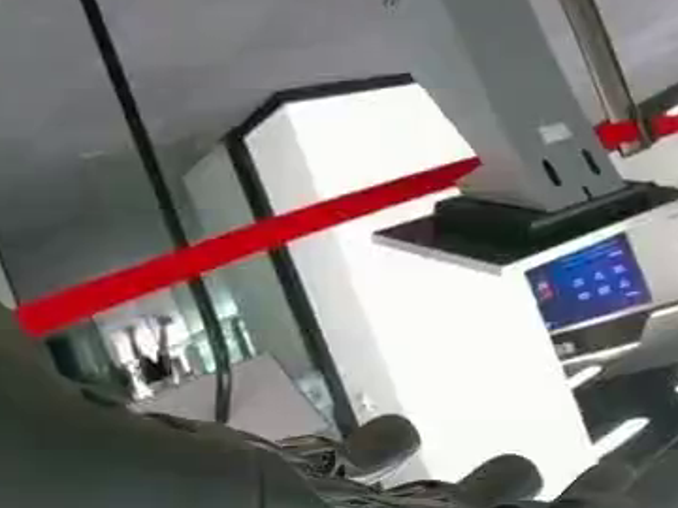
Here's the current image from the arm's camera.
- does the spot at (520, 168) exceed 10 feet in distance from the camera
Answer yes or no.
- no
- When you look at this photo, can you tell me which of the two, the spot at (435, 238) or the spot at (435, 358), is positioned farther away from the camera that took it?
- the spot at (435, 358)
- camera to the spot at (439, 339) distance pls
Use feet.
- about 12.0 feet
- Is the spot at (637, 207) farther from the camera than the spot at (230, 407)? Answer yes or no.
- no
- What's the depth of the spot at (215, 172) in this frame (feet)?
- about 13.6 feet
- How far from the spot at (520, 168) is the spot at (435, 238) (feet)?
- about 0.6 feet
